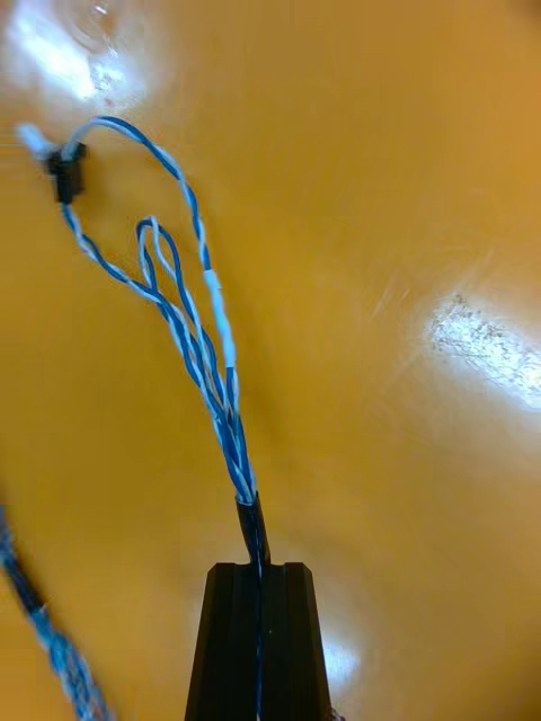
**Find the real distance, not the image one, between the spot at pixel x=152, y=51 and the spot at pixel x=149, y=409. In cm, please. Number only.**
8.5

**I want to know how far the spot at pixel x=244, y=406 is from the spot at pixel x=441, y=336. In cm, please. Number only.**
5.5

**From the camera's point of view, is the spot at pixel x=56, y=581 more than 8 cm away? (Y/N)**
Y

**How far is the spot at pixel x=441, y=336 from where the picture was taken? In cm, please. Number only.**
11.7

**From the camera's point of view, is the spot at pixel x=319, y=388 more than 5 cm away? (Y/N)**
Y

**Compared with the spot at pixel x=152, y=51, is the spot at pixel x=149, y=409 closer to the camera? (Y/N)**
N

**I'd like the distance from the camera to the spot at pixel x=221, y=513. In cm, please. Number only.**
13.0

